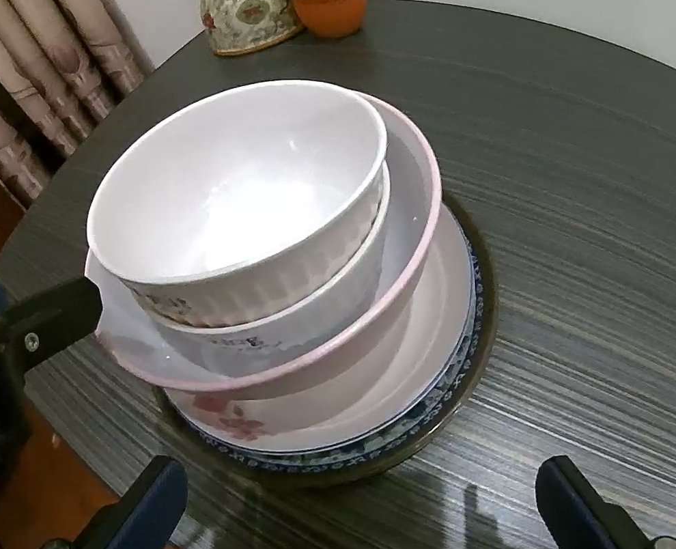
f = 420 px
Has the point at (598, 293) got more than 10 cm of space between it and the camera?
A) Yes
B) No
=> A
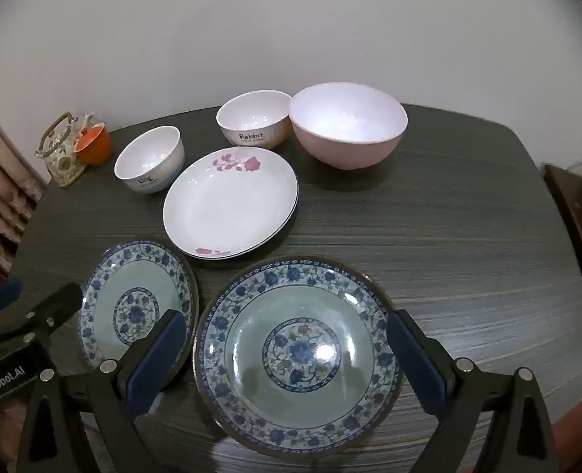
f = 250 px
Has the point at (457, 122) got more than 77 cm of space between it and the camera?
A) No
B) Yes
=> A
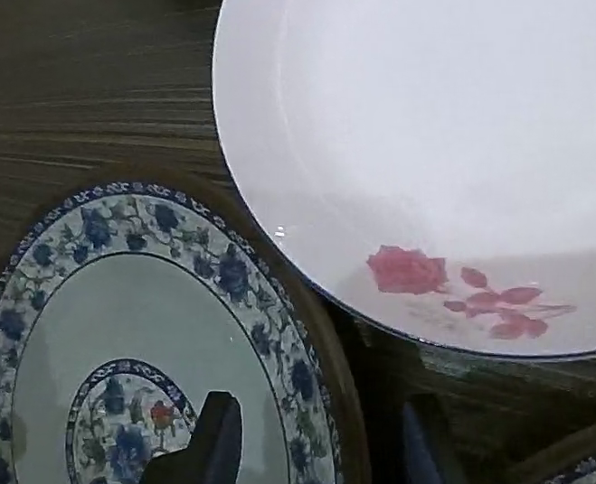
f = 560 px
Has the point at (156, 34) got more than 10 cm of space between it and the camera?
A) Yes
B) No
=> A
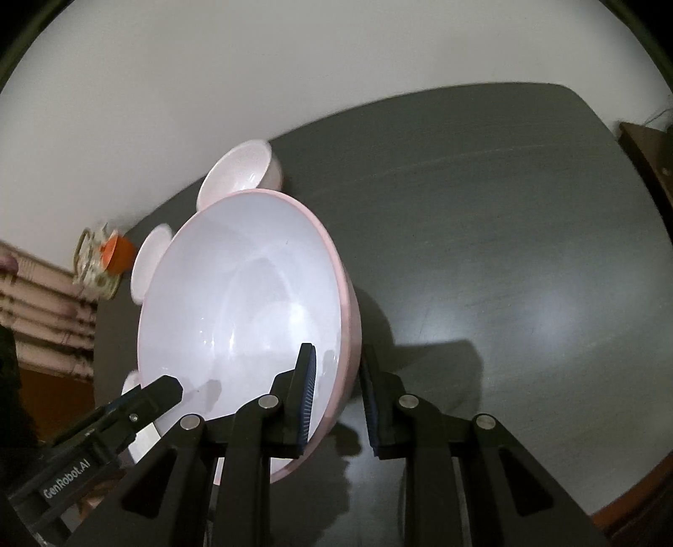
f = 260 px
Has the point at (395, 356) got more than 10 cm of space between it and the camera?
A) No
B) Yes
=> B
